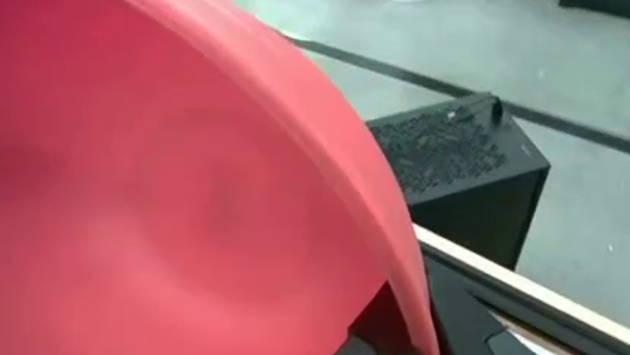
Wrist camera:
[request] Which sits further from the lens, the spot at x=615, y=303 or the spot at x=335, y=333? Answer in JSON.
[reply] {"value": "spot at x=615, y=303"}
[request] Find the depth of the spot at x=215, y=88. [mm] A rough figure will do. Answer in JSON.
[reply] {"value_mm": 132}
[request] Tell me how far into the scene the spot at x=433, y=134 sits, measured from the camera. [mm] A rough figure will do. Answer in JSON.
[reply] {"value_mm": 996}
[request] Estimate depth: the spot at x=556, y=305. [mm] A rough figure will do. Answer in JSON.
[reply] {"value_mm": 384}
